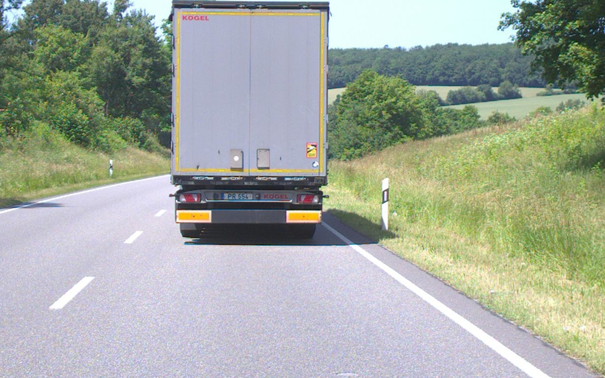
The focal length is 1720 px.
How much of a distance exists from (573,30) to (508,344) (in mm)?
26557

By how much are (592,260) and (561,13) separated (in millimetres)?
17990

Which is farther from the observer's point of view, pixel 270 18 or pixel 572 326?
pixel 270 18

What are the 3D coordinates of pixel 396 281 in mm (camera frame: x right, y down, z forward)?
(1111, 1089, 20459)

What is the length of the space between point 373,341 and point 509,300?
3542 millimetres

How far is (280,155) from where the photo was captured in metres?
27.0

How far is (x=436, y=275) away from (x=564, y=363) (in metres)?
8.71

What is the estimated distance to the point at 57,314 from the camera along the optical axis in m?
16.0

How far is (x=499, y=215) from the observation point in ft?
100

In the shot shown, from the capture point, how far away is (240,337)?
1431 cm

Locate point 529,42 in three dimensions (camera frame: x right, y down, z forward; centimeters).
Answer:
(553, -353, 4198)

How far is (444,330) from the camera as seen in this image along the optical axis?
591 inches

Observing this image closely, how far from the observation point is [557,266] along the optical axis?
23.8m

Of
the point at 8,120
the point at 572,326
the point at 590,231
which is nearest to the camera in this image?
the point at 572,326

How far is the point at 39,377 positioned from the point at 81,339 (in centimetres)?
253

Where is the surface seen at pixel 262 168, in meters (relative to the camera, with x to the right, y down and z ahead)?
(-0.63, -0.32, 27.13)

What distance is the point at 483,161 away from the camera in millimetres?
52590

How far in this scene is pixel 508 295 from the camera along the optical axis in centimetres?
1799

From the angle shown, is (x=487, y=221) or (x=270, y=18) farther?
(x=487, y=221)

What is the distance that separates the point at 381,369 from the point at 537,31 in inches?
1194

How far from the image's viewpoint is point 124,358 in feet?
41.9

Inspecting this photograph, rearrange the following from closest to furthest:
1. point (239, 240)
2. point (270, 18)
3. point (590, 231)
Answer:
1. point (590, 231)
2. point (270, 18)
3. point (239, 240)

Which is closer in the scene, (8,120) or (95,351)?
(95,351)
